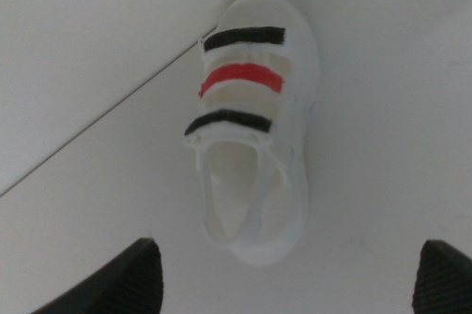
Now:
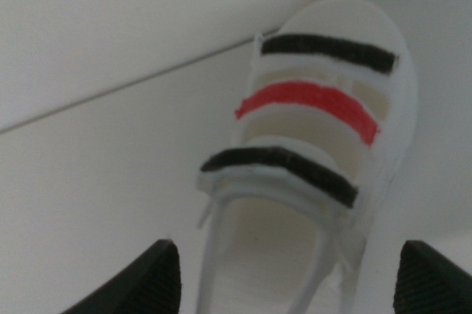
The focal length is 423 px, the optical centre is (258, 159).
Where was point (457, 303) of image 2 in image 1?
on the gripper
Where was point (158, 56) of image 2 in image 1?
[142, 68]
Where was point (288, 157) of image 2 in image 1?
[228, 113]
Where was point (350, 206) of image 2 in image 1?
[268, 132]
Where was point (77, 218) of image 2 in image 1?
[124, 192]
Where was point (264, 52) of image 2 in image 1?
[206, 49]
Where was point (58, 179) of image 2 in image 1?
[104, 170]
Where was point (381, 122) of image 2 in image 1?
[285, 75]
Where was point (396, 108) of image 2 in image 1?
[295, 62]
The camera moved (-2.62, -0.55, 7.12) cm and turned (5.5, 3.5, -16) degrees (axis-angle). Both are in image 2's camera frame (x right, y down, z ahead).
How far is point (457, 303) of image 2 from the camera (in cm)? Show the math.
Match in image 1: it moves with the camera, so can't triangulate
Depth ≈ 8.5 cm
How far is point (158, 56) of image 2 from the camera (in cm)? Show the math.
Match in image 1: (142, 68)
Lens distortion: small
Corrected for the turn = (142, 68) rotated by (-5.5, -3.5, 16) degrees = (141, 76)
Parallax in y = 76 - 56 = 20 px
Pixels from centre = 76 - 159 = -83 px
Depth = (focal length * move down - pixels from centre * move ahead) / parallax = (423 * (-0.55) - (-83) * 7.12) / 20 = (-232.65 - (-590.96)) / 20 = 358.31 / 20 = 17.9 cm
